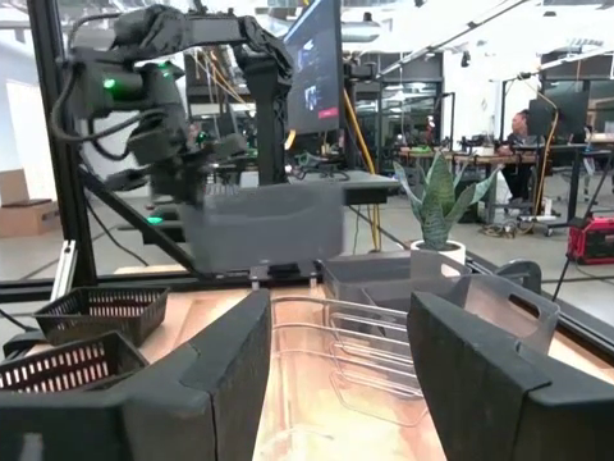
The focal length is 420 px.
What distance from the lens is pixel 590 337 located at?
0.538 metres

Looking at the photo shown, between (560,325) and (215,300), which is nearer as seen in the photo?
(560,325)

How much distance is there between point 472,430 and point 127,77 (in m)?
0.511

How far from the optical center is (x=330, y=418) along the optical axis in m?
0.410

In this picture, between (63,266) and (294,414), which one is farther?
(63,266)

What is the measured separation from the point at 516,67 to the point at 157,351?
5.993m

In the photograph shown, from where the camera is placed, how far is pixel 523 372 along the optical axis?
0.063 meters

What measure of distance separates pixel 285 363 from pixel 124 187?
30.1cm

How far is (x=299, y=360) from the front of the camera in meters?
0.512

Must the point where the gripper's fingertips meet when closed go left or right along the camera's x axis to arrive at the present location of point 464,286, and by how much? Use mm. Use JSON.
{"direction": "right", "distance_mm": 223}

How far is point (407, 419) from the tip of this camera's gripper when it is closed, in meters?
0.355

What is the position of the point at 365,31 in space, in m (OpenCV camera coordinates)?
(0.727, -2.491, 5.185)

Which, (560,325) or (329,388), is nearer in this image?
(329,388)

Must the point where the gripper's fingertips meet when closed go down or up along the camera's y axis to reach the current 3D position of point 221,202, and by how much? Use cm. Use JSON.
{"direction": "up", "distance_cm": 5.3}

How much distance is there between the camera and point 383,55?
5389mm

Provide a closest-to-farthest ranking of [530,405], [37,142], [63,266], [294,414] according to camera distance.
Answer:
1. [530,405]
2. [294,414]
3. [63,266]
4. [37,142]

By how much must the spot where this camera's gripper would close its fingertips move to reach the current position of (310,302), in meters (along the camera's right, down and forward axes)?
(-0.005, 0.100, 0.575)

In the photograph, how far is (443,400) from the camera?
0.084 m

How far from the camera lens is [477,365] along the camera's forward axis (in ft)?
0.230

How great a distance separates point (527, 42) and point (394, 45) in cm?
167.4

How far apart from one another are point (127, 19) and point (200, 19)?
10.3 cm

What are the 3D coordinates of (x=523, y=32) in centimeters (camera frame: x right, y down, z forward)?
(273.1, -248.9, 520.0)

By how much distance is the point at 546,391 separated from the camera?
0.058m

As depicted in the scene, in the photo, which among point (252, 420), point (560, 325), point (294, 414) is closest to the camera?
point (252, 420)

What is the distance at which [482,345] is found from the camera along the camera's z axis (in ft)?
0.237

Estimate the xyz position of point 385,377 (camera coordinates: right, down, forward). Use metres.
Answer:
(0.091, 0.170, 0.480)

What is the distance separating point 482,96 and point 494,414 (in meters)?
6.070
